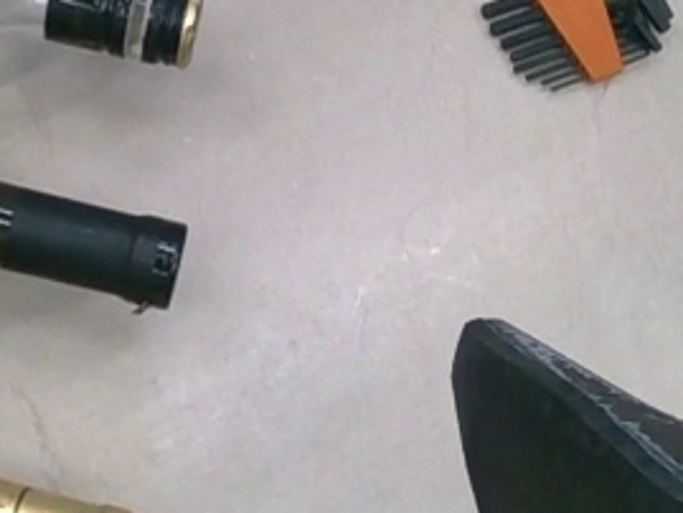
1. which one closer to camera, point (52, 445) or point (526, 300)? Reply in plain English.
Looks like point (52, 445).
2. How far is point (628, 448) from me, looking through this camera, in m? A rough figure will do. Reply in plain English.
It's 0.10 m away.
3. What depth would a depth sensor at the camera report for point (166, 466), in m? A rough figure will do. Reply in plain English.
It's about 0.40 m away.
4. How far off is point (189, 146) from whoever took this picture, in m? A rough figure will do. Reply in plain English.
Estimated at 0.43 m.
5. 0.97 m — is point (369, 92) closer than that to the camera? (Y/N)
Y
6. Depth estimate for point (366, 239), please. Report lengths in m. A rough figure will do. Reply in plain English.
The depth is 0.44 m.
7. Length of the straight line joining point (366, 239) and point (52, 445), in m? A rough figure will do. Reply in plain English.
Around 0.14 m.
